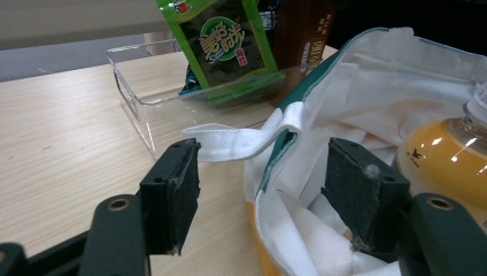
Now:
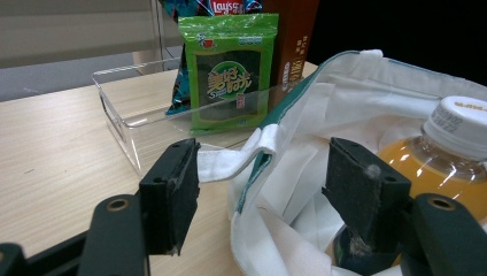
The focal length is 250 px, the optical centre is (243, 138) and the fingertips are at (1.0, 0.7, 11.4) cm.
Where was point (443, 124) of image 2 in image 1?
out of view
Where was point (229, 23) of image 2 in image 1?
out of view
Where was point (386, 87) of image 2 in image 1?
[414, 69]
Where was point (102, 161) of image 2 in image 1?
[118, 140]
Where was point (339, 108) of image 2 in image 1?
[361, 91]
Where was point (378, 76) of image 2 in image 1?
[406, 57]
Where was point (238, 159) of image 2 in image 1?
[259, 138]
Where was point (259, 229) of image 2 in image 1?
[279, 210]
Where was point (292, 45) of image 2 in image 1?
[313, 24]
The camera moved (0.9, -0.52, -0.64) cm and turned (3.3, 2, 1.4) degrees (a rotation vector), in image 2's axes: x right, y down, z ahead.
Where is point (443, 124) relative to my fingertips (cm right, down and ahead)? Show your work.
Same point in image 1: out of view, so can't triangulate
Depth ≈ 12.2 cm
Right of the camera = (x − centre x) × depth / focal length = (443 − 243) × 12.2 / 250 = 9.8 cm
Down from the camera = (y − centre y) × depth / focal length = (124 − 138) × 12.2 / 250 = -0.7 cm
Offset = (right, down, depth) − fingertips = (9.8, -0.7, 12.2) − (1.0, 0.7, 11.4) = (8.8, -1.4, 0.8) cm
If I closed now, would that point be between the fingertips? no
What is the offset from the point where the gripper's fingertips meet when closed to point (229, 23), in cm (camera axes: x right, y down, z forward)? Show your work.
Same point in image 1: out of view, so can't triangulate
Depth ≈ 29.2 cm
Right of the camera = (x − centre x) × depth / focal length = (229 − 243) × 29.2 / 250 = -1.6 cm
Down from the camera = (y − centre y) × depth / focal length = (23 − 138) × 29.2 / 250 = -13.4 cm
Offset = (right, down, depth) − fingertips = (-1.6, -13.4, 29.2) − (1.0, 0.7, 11.4) = (-2.6, -14.1, 17.8) cm
If I closed now, would that point be between the fingertips? no
